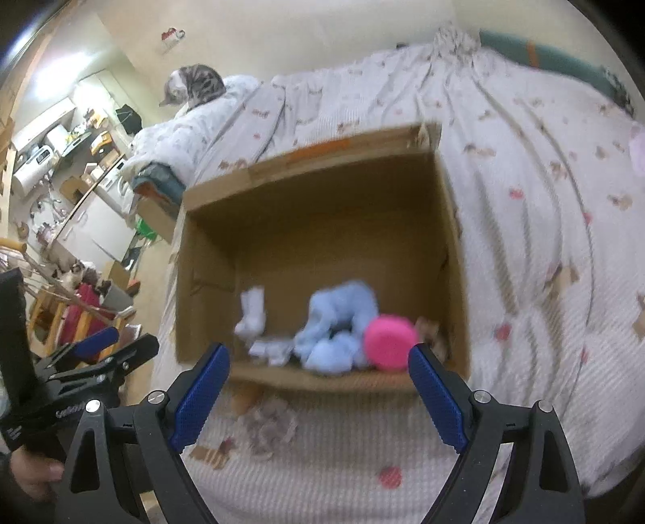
### What distance separates the point at (250,235) from the camera, in meters? Format: JSON
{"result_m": 0.349}

### Range to the point at (253,108), in meters? Format: JSON
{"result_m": 0.725}

### How far from the point at (227,343) is the point at (253,108), in meters? Format: JSON
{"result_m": 0.831}

